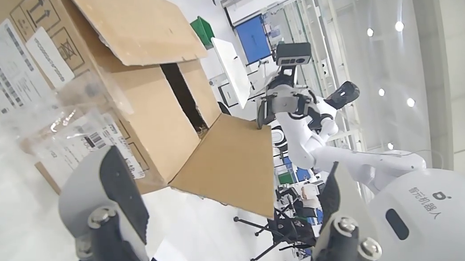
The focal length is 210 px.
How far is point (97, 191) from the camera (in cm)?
8.5
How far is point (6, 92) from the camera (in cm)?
21.0
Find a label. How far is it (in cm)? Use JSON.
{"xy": [41, 47], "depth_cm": 18.3}
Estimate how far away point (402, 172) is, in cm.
48.8
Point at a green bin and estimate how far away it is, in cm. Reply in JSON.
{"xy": [203, 29], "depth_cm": 188.4}
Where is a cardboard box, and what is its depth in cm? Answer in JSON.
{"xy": [71, 39], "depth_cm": 17.7}
